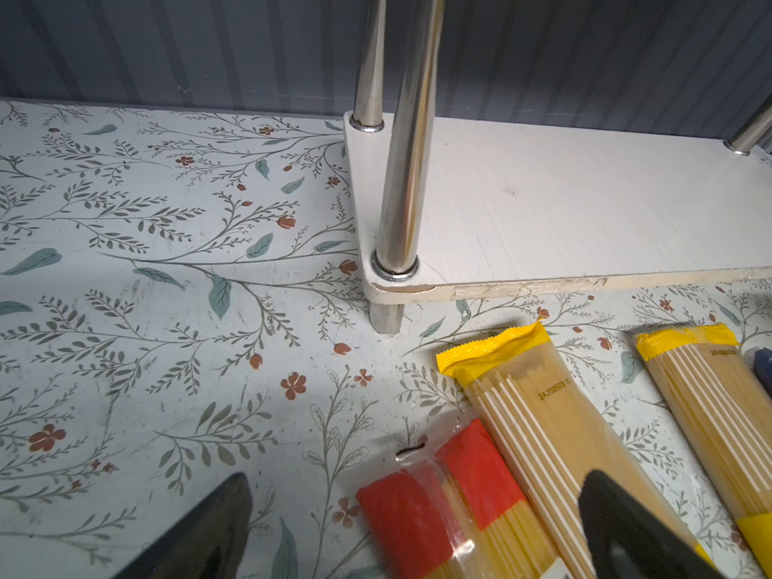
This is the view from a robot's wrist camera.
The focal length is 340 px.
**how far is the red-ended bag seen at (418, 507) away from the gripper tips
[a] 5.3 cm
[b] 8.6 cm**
b

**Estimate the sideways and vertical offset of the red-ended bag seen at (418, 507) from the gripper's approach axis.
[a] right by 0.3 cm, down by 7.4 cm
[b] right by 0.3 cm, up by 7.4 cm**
a

